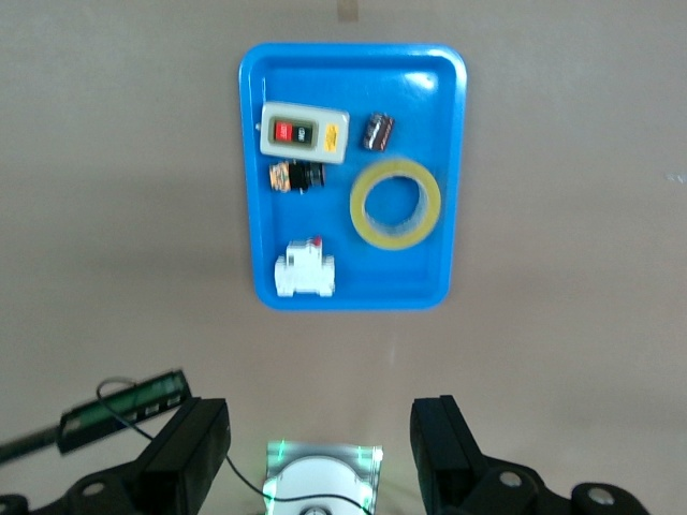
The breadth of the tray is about 10.5 inches.
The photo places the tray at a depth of 23.1 inches.
